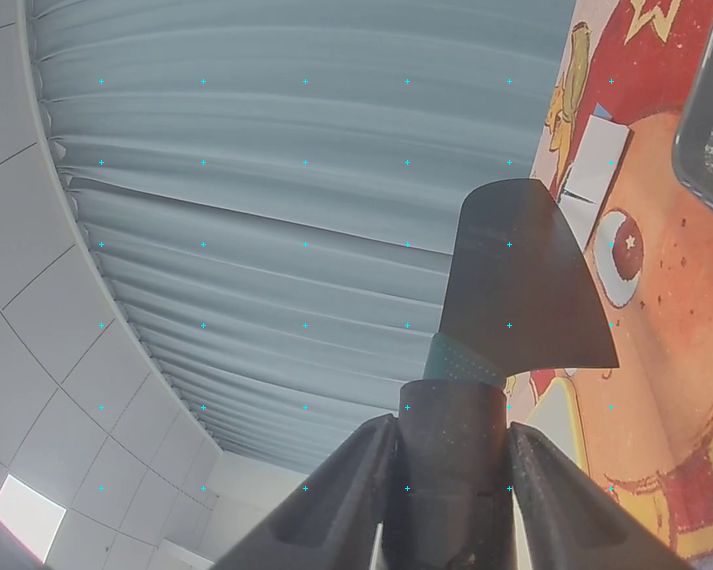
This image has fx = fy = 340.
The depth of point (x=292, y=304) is 155 cm.
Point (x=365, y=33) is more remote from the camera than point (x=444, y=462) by 69 cm.
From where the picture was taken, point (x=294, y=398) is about 220 cm away.
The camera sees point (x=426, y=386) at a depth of 8 cm.
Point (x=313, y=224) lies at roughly 118 cm from the camera.
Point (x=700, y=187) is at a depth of 8 cm.
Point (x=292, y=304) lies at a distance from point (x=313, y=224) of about 49 cm.
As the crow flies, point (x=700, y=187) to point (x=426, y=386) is 12 cm.
